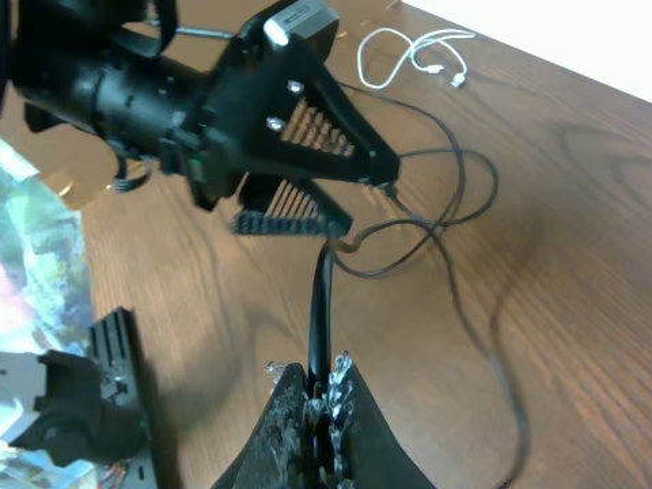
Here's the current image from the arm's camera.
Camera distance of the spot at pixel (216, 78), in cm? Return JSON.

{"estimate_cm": 20.1}

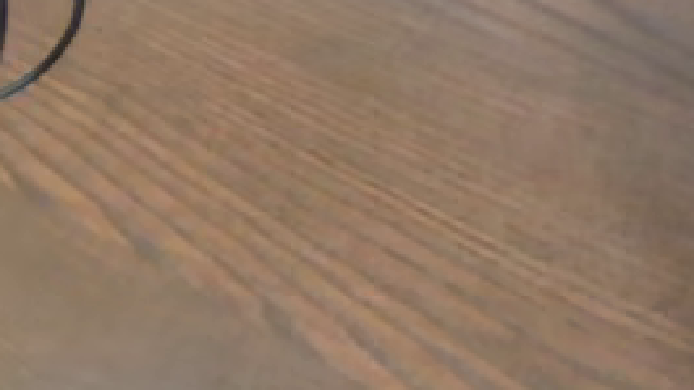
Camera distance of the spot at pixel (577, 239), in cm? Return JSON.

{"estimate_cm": 41.1}

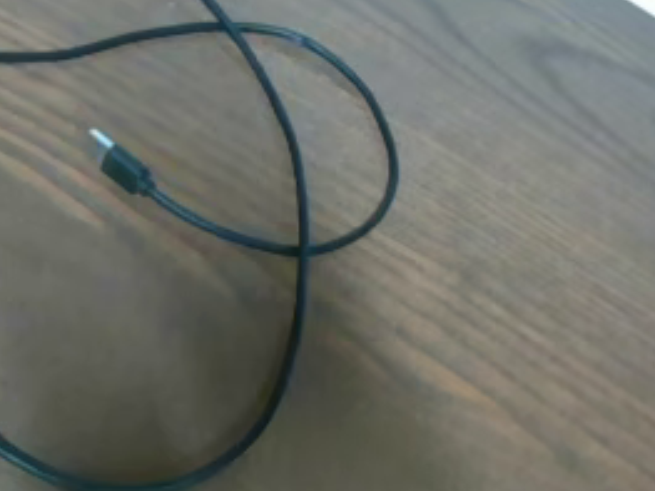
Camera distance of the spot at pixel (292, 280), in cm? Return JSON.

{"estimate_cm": 36.3}

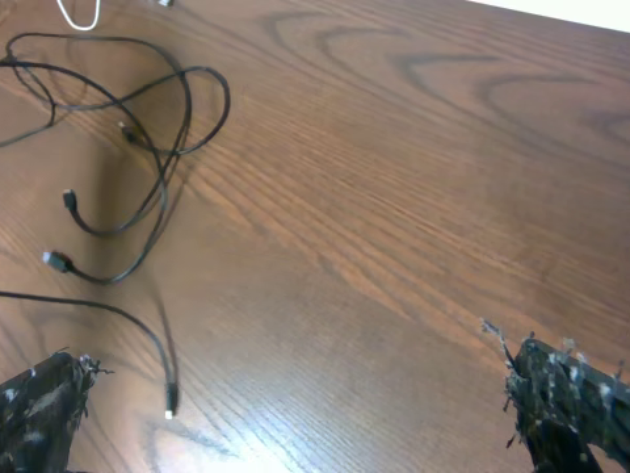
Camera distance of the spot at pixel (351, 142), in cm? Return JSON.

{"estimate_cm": 46.0}

